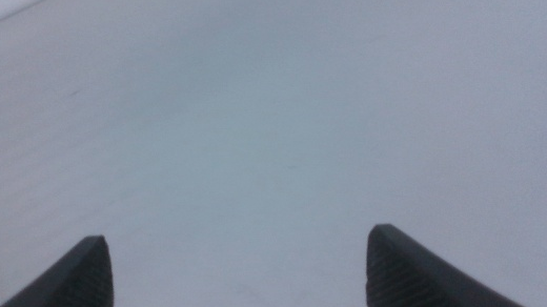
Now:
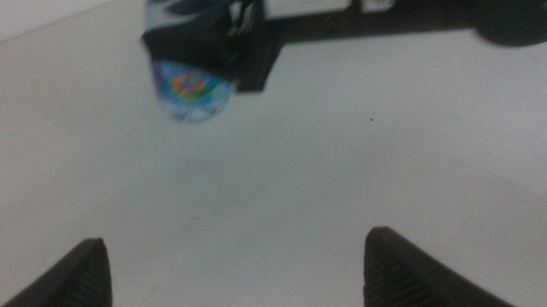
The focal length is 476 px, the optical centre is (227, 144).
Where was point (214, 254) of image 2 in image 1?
hidden
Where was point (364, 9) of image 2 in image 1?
moved
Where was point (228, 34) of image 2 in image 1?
moved
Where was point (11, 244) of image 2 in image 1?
[168, 227]
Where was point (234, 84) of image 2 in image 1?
moved
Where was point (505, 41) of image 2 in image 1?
moved
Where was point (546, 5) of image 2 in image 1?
moved
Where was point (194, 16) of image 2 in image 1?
moved
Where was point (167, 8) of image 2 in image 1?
moved
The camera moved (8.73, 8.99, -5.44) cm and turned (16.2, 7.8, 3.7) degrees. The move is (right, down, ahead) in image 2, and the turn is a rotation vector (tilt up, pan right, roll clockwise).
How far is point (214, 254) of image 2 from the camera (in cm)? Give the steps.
In image 1: hidden, so can't triangulate
Estimated depth ≈ 37.3 cm
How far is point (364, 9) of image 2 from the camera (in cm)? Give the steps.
In image 1: it moved, so can't triangulate
Estimated depth ≈ 28.0 cm
